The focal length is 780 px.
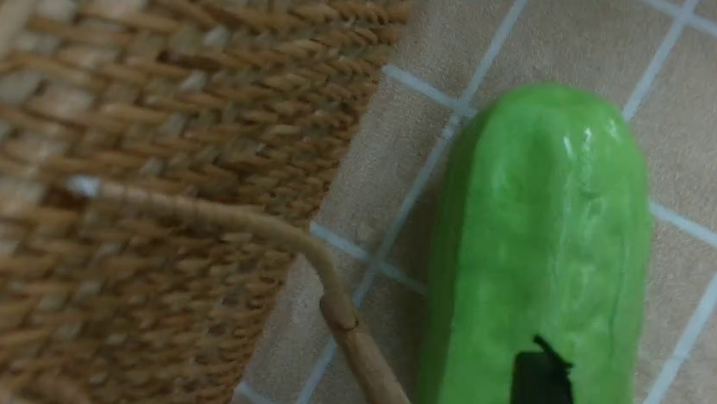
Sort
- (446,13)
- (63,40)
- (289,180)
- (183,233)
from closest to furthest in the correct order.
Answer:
1. (63,40)
2. (183,233)
3. (289,180)
4. (446,13)

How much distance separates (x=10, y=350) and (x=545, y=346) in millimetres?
93

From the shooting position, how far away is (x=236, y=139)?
0.14 m

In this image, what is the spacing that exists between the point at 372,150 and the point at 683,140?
80 mm

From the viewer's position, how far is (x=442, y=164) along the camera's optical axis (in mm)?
205

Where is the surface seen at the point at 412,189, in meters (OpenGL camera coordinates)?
(0.014, 0.003, -0.206)

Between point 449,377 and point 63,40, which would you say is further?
point 449,377

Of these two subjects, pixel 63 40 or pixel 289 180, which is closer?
pixel 63 40

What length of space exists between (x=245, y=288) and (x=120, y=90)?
0.08 metres

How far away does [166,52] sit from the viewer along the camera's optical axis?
115mm

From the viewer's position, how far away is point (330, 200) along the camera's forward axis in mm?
212

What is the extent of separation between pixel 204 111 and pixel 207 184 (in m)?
0.02

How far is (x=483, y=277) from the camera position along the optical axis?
0.15m

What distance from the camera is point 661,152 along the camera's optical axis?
191mm

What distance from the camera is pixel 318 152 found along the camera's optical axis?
0.18 m

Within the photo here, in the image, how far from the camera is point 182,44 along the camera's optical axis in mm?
117

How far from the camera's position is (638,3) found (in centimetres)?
19.8

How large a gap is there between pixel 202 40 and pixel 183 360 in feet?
0.26

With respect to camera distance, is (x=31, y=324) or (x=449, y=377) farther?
(x=449, y=377)

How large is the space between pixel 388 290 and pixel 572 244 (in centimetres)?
6.3

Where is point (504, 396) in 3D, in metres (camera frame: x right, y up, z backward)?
(0.029, -0.038, -0.150)

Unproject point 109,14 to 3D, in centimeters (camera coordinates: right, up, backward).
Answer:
(-3.1, 2.4, -10.2)

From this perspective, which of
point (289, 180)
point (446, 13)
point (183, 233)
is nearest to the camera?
point (183, 233)
